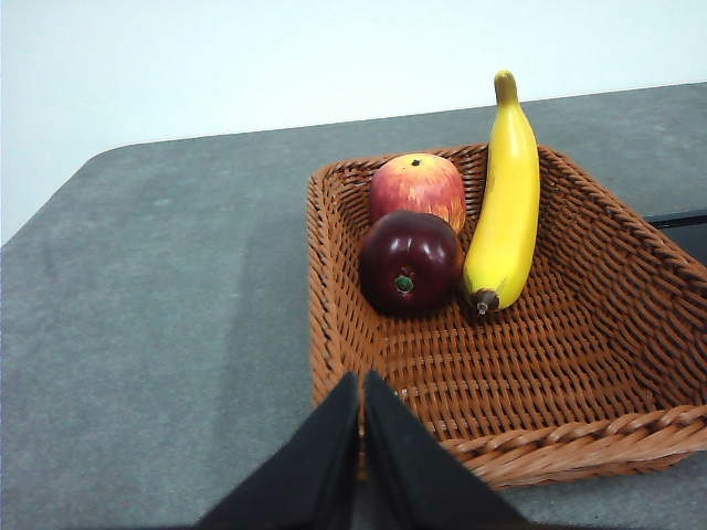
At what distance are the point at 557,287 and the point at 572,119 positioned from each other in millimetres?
389

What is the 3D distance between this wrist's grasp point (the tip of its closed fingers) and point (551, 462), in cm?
9.4

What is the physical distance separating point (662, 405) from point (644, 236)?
9.3 cm

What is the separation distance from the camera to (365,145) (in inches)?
24.46

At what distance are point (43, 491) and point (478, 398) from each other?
0.720 feet

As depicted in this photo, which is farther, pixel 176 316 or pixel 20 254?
pixel 20 254

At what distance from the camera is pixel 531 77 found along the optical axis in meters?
0.704

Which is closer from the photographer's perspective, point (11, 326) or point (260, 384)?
point (260, 384)

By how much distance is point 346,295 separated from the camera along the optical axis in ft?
0.918

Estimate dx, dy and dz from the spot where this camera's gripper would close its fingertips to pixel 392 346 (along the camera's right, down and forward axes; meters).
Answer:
(0.017, 0.018, 0.175)

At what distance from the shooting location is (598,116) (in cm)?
64.0

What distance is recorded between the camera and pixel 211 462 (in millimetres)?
250

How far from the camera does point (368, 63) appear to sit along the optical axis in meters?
0.666

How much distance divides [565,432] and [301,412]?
140mm

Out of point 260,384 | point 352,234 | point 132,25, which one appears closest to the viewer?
point 260,384

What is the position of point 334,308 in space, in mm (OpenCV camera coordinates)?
(-14, 21, 245)

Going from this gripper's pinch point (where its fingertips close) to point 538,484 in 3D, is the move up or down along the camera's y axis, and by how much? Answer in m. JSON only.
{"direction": "down", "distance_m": 0.069}

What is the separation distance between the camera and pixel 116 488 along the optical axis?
0.241 m

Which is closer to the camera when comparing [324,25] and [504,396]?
[504,396]

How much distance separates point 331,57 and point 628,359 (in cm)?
53.3

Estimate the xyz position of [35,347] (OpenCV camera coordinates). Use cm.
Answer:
(-21.7, 5.4, 33.6)

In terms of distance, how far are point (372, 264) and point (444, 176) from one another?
91 mm

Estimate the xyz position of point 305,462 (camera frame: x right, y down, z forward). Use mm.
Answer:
(-9, 32, 82)

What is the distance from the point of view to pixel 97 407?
28.6cm

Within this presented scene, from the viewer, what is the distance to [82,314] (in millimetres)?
364

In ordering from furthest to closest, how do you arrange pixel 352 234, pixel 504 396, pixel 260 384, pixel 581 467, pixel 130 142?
pixel 130 142, pixel 352 234, pixel 260 384, pixel 504 396, pixel 581 467

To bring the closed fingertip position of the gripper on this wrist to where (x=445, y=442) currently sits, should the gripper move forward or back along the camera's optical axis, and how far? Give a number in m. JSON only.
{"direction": "forward", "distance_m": 0.058}
